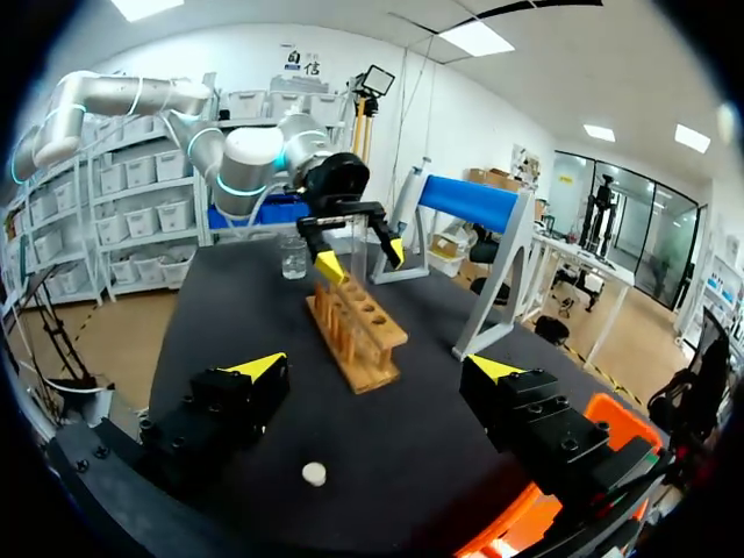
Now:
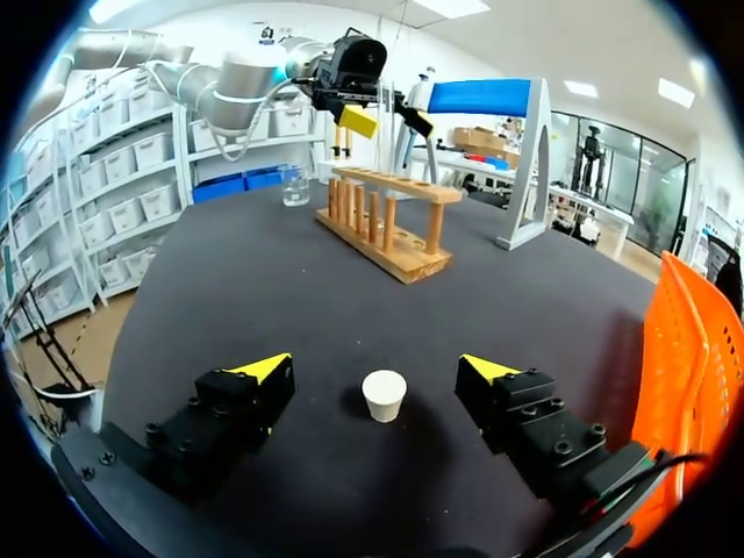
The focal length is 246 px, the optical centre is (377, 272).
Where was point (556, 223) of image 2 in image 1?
[560, 273]
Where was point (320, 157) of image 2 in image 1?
hidden
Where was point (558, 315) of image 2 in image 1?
[468, 436]
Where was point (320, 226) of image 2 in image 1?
[306, 312]
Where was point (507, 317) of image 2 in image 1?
[420, 434]
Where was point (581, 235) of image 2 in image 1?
[585, 286]
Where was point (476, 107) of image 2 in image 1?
[462, 213]
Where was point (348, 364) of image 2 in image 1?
[302, 450]
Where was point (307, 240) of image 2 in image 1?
[294, 331]
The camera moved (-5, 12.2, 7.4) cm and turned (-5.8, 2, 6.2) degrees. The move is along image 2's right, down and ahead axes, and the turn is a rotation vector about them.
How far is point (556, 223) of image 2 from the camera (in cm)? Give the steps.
Same point in image 1: (560, 273)
Lens distortion: too large to triangulate
Depth ~ 250.2 cm
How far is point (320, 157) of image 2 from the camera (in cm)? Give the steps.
Same point in image 1: hidden, so can't triangulate
Depth ~ 218.9 cm
